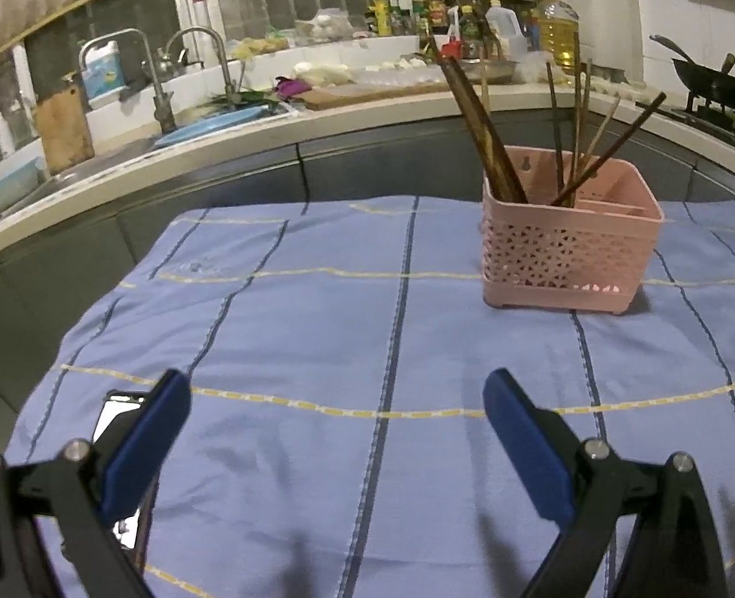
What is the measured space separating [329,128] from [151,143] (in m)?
0.534

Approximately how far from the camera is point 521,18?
863mm

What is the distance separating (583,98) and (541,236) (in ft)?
0.465

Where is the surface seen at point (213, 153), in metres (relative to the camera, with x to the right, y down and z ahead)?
(-0.272, -0.258, 0.560)

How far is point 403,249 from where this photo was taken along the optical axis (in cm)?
39.3

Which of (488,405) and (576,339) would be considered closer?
(488,405)

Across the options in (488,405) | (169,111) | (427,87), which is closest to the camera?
(488,405)

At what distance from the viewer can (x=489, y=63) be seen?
80.9 centimetres

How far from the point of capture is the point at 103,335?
0.313m

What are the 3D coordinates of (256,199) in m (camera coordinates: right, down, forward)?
(-0.209, -0.188, 0.642)

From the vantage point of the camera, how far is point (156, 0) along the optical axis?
0.709 m

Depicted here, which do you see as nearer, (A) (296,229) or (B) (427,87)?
(A) (296,229)

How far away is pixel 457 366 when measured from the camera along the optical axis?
269 millimetres

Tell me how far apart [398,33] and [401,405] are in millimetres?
1242

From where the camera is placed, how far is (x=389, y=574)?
16.1 cm

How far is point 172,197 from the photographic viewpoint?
583 millimetres

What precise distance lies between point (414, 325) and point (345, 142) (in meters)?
0.467

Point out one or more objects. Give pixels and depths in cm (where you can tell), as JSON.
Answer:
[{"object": "pink basket", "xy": [567, 254], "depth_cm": 26.1}, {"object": "phone", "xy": [111, 407]}]
